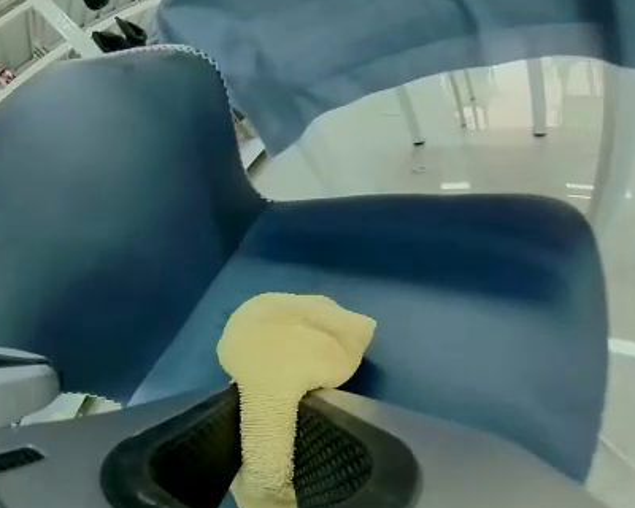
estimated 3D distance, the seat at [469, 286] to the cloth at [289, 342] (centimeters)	13.6
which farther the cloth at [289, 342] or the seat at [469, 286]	seat
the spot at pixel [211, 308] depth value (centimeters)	26.8
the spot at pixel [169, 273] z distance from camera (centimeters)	25.7
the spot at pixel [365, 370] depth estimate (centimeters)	16.0
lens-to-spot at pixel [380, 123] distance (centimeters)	130.4
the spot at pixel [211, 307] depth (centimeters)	27.0
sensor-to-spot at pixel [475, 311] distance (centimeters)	15.3
